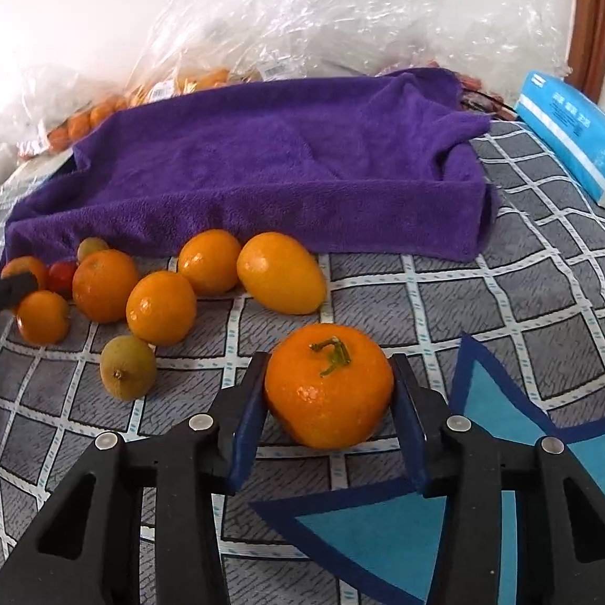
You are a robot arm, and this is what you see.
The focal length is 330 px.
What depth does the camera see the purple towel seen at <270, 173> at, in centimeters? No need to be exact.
Approximately 21 centimeters.
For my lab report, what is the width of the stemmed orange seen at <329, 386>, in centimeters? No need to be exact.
Approximately 4 centimeters.
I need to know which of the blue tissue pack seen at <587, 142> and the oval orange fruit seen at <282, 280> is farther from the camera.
The blue tissue pack.
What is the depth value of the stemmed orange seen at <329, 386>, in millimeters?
Approximately 88 millimeters.
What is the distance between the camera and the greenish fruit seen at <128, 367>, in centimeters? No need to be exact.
Approximately 11 centimeters.
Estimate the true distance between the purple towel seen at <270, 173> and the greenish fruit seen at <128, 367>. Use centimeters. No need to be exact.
Approximately 16 centimeters.
